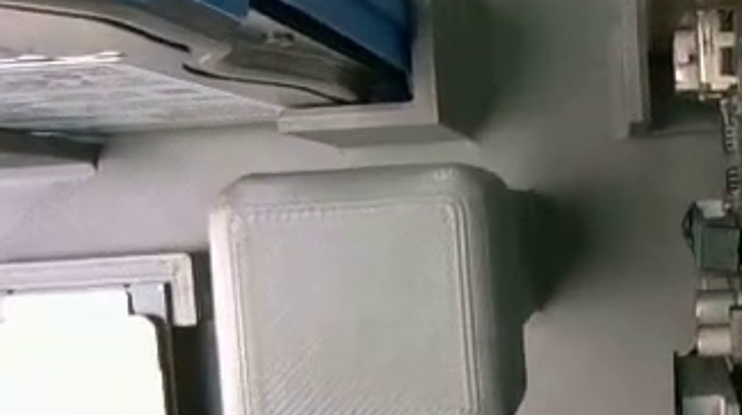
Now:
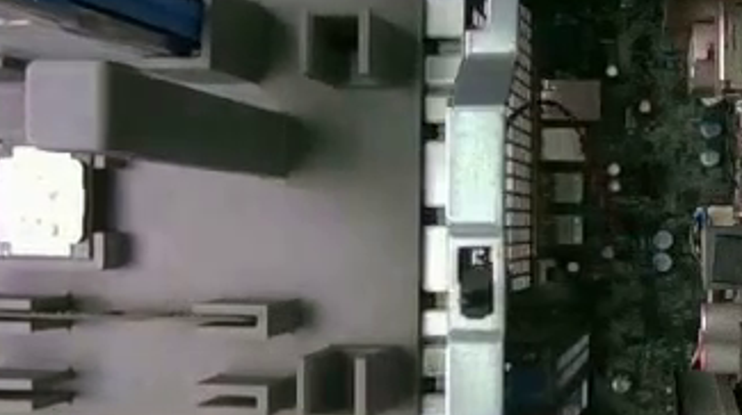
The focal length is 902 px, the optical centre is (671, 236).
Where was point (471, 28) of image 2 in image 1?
out of view
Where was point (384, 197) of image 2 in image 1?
hidden
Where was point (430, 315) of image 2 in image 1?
out of view
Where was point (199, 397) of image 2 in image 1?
out of view
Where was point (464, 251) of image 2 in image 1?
out of view
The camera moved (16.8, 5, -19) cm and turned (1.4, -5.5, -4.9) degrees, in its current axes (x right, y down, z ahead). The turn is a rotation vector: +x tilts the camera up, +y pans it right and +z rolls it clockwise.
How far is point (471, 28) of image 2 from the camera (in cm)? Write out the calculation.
In image 1: out of view, so can't triangulate
Estimated depth ≈ 26.7 cm
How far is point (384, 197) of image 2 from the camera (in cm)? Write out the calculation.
In image 1: hidden, so can't triangulate
Estimated depth ≈ 41.9 cm
